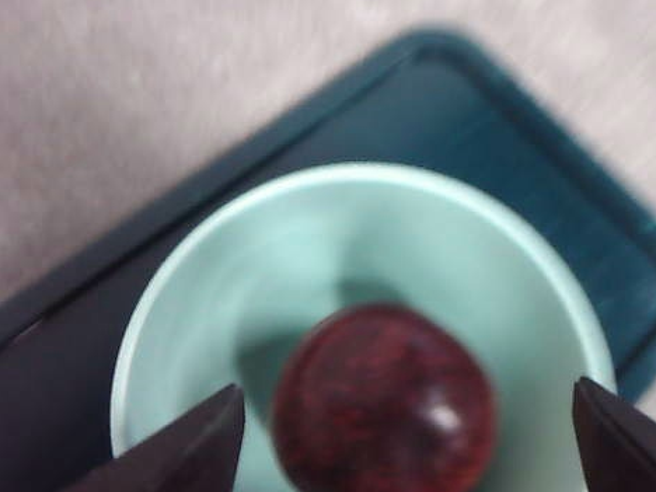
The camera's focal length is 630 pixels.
The Euclidean distance from the gripper fingertips to the dark maroon plum is 1.3 inches.
